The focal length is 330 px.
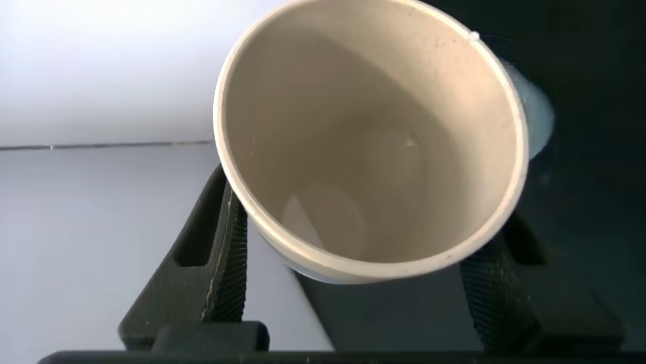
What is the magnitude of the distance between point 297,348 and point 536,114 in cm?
35.8

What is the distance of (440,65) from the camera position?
9.7 centimetres

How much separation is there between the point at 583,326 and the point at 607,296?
0.220m

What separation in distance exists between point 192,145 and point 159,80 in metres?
0.144

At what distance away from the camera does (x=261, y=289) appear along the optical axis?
0.429 metres

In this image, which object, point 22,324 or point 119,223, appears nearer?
point 22,324

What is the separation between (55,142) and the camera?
400 mm

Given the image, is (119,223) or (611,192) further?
(119,223)

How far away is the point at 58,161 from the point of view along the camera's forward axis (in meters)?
0.400

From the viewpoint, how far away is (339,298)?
1.301ft

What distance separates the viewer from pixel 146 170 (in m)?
0.452

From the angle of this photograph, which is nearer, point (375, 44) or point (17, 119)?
point (375, 44)

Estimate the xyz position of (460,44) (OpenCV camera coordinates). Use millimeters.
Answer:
(39, -37, 89)

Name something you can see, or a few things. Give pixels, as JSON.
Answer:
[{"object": "cream cup", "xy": [371, 142]}]

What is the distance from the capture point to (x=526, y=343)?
70 mm

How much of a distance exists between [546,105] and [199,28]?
34.4cm

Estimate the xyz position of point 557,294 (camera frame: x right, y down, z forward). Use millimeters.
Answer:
(53, 25, 70)

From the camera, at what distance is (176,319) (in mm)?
66
